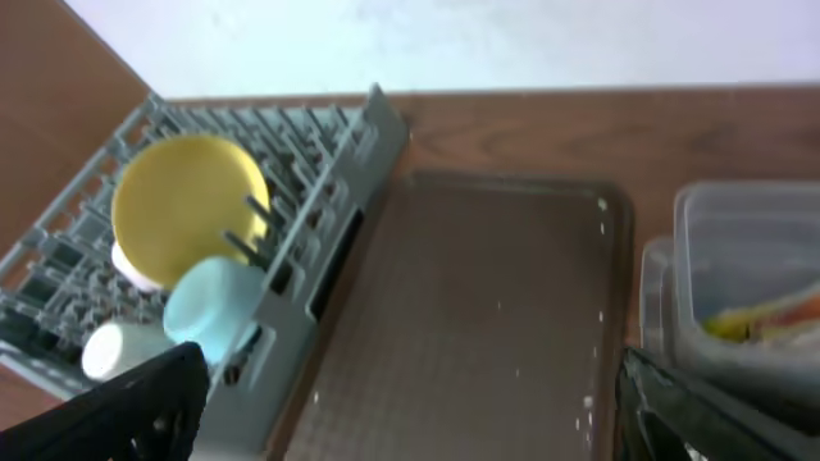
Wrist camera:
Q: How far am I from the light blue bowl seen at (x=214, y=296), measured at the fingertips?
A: I'd put it at 0.382 m.
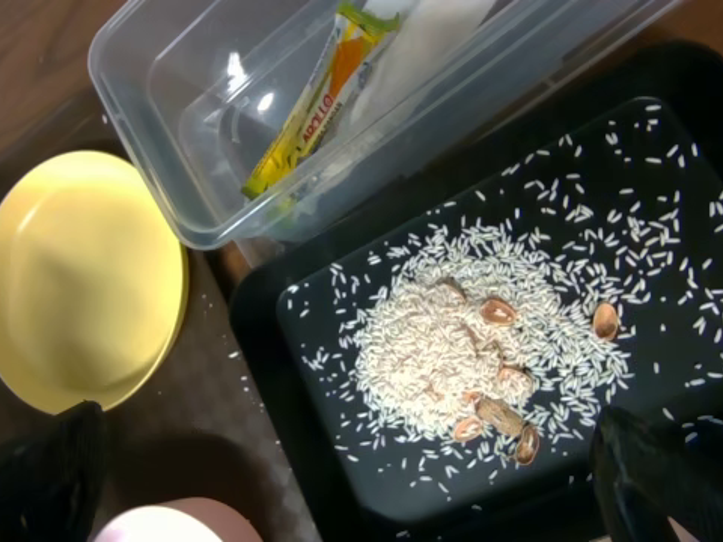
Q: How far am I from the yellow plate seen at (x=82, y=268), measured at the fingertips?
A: I'd put it at 0.327 m.
